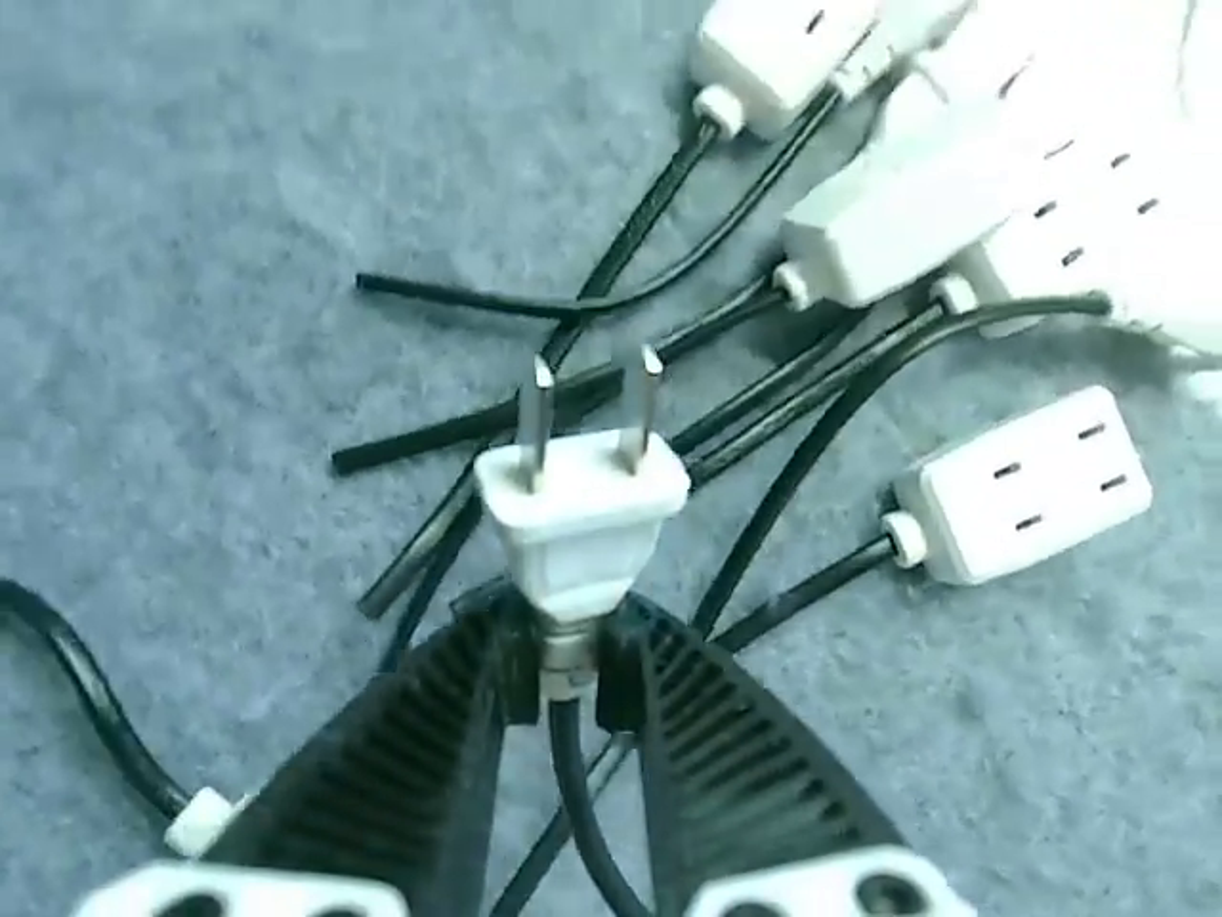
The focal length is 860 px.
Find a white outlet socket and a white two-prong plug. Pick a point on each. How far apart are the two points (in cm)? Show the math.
White outlet socket: pixel (1022, 488), depth ≈ 18.4 cm
White two-prong plug: pixel (579, 501), depth ≈ 10.6 cm
Difference in the image plane ≈ 9.0 cm
Depth difference = 18.4 − 10.6 = 7.8 cm
Total distance = √(difference in the image plane² + depth difference²) = √(9.0² + 7.8²) = 11.9 cm
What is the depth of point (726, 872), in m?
0.08
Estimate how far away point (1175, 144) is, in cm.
21.7
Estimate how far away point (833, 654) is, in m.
0.20
